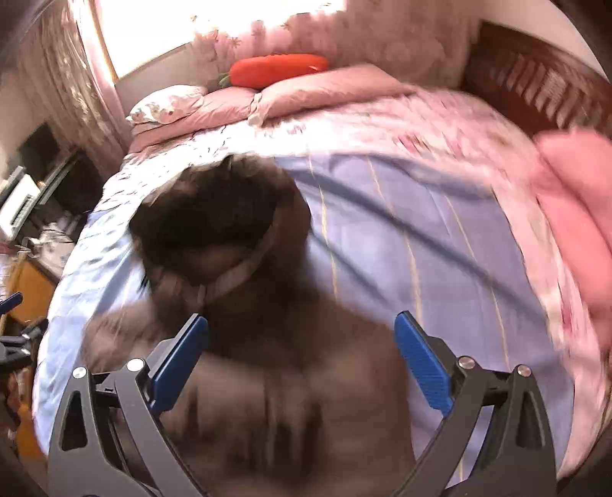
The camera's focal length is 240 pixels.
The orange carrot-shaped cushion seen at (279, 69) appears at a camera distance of 89.0 cm.
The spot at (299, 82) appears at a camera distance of 80.1 cm.
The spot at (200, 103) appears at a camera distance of 87.2 cm.
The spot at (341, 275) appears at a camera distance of 38.5 cm.
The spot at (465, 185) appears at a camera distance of 45.8 cm.
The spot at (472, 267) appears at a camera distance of 34.4 cm.
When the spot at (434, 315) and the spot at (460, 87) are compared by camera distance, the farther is the spot at (460, 87).
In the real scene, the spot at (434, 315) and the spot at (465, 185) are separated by 35.3 cm, point to point.
